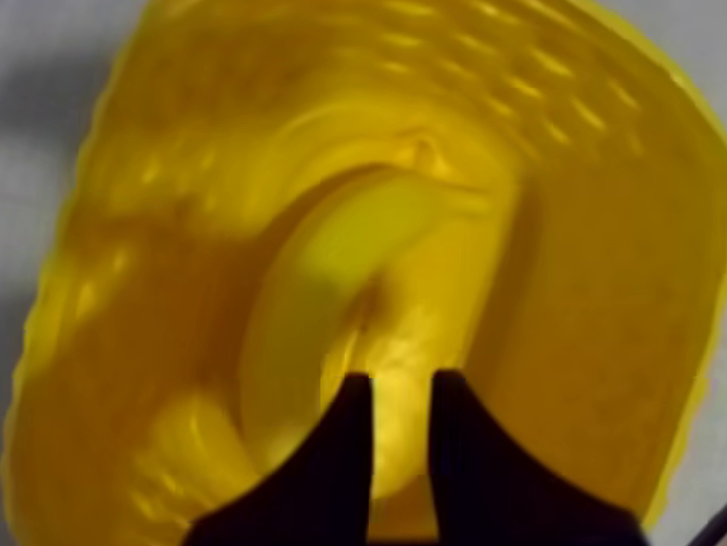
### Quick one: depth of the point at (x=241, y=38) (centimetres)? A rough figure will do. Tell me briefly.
Depth: 17 centimeters.

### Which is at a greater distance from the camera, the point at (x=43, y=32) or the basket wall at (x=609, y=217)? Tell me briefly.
The point at (x=43, y=32).

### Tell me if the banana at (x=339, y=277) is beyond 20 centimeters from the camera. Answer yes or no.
yes

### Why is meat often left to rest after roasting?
Resting helps the meat hold on to its juices when it is cut.

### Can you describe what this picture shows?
A blurry view from above of a yellow banana lying in a yellow basket on a pale surface, with two dark gripper fingers at the bottom edge.

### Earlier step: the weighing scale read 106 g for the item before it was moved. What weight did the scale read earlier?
106 g

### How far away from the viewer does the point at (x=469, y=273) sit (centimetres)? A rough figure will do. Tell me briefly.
I'd say 25 centimeters.

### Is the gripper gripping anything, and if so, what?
Nothing seems to be between its fingers.

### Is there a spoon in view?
No, there isn't.

